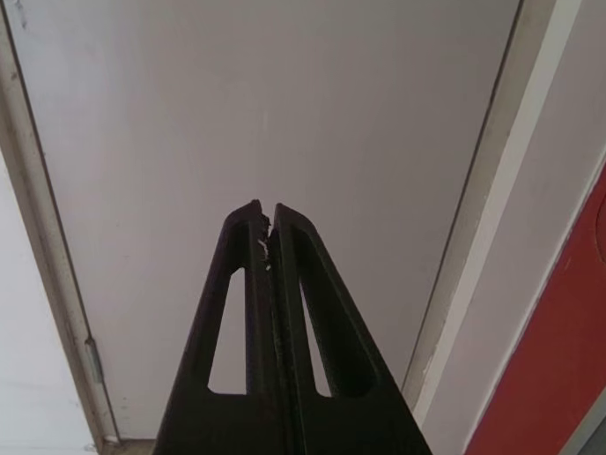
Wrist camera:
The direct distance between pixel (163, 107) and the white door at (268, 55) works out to 5 inches.
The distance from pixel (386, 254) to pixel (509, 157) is 8 inches.
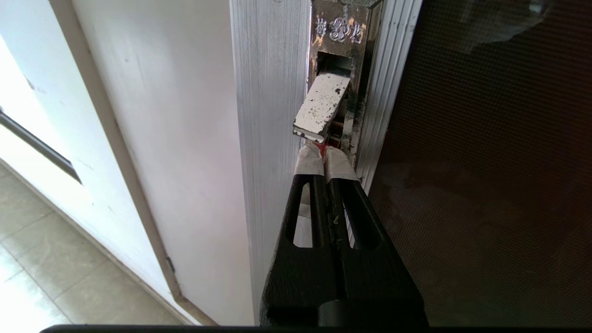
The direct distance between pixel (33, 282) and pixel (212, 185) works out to 59 inches.
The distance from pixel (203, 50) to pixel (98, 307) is 60 inches.
